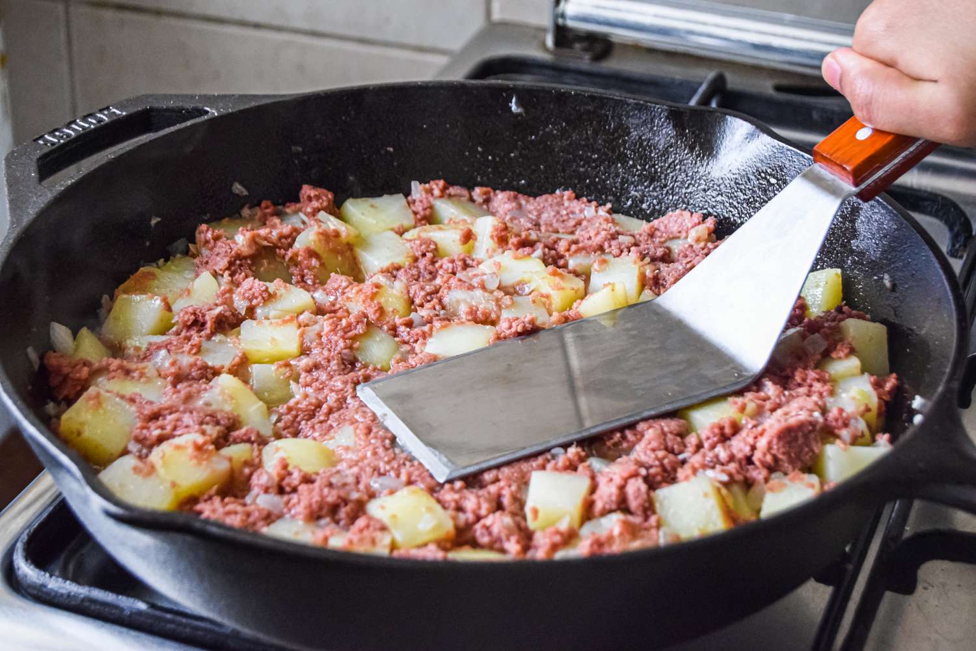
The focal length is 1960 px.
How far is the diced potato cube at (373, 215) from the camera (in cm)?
89.5
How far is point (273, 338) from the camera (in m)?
0.806
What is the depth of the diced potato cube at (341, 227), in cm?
87.7
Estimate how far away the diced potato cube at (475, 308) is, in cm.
83.3
